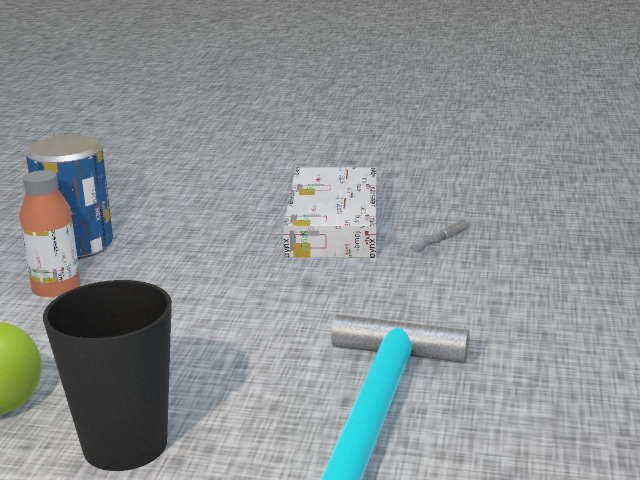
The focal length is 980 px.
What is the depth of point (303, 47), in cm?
179.5
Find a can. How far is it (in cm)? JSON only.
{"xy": [78, 186], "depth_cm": 95.6}
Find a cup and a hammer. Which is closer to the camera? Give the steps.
Cup: pixel (114, 369), depth ≈ 63.1 cm
Hammer: pixel (383, 379), depth ≈ 72.7 cm
Compare the depths: 63.1 < 72.7
Closer to the camera: cup
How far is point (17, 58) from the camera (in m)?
1.77
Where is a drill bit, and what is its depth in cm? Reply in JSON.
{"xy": [441, 235], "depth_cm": 100.3}
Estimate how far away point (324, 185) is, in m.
1.06
